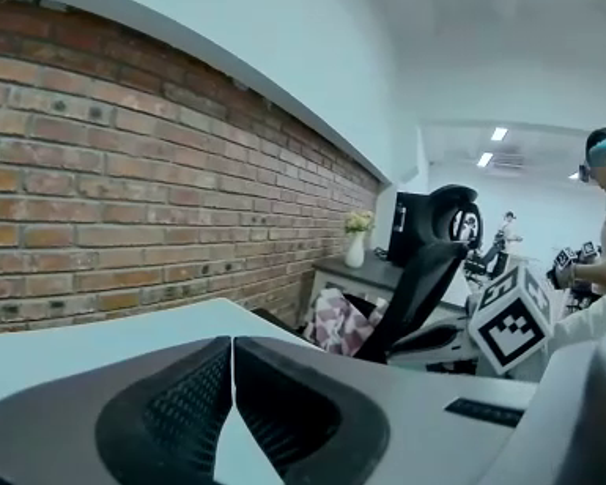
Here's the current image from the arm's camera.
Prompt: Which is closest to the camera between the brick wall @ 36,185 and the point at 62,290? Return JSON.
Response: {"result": "brick wall @ 36,185"}

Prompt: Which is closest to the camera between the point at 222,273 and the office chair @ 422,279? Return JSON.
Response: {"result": "office chair @ 422,279"}

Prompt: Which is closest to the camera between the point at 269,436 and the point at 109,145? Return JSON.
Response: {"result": "point at 269,436"}

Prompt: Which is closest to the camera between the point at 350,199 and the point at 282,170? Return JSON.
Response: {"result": "point at 282,170"}

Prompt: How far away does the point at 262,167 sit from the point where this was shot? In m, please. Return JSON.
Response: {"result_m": 0.886}

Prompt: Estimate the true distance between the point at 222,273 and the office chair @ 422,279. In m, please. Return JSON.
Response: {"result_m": 0.614}

